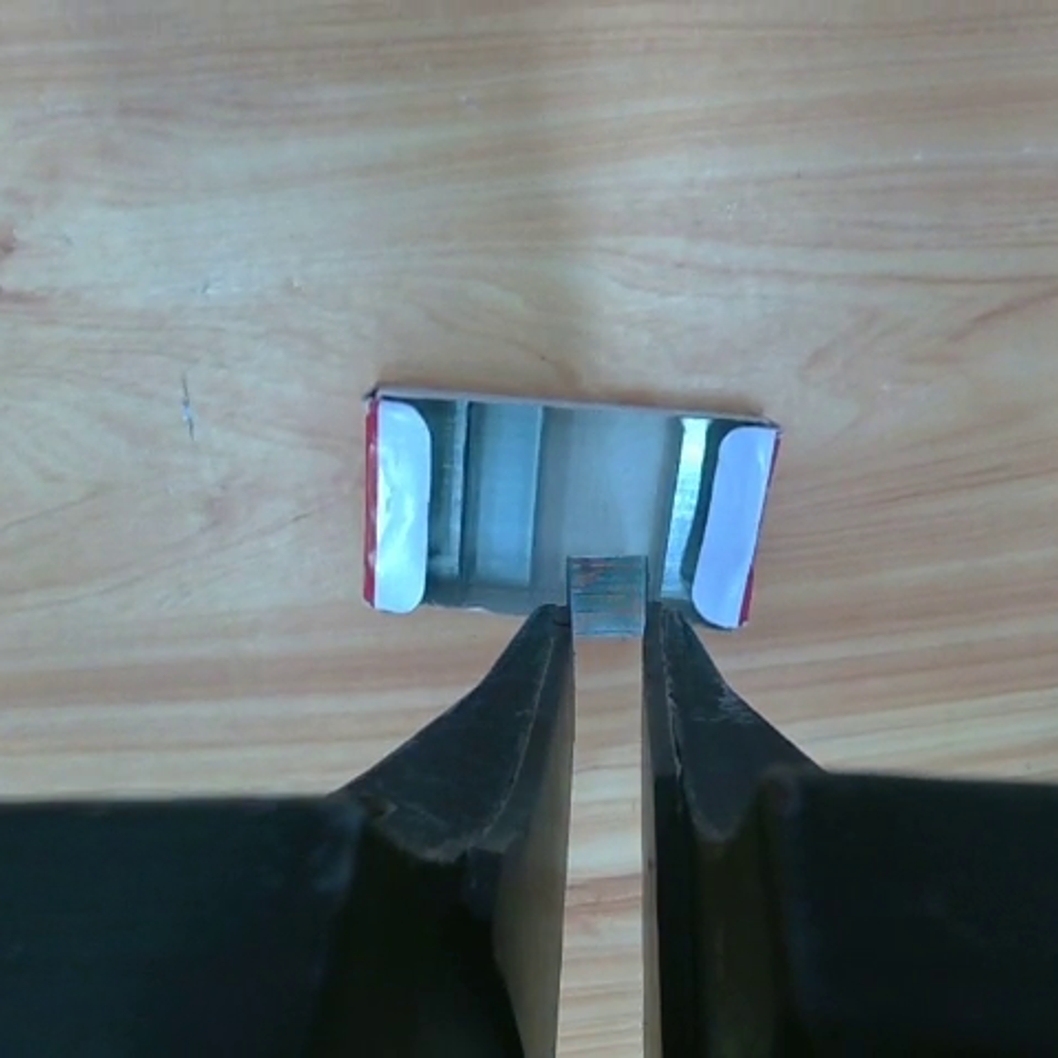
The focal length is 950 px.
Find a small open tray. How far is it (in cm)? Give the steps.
Position in the image: (397, 492)
Opposite edges: (369, 498), (761, 517)
Apparent span = √((761 − 369)² + (517 − 498)²) = 392 px
Real span ≈ 6.8 cm
Distance = focal length × real span / apparent span = 950 × 6.8 / 392 = 16.5 cm
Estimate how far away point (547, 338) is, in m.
0.16
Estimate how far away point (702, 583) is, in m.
0.17
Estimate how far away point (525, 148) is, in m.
0.15
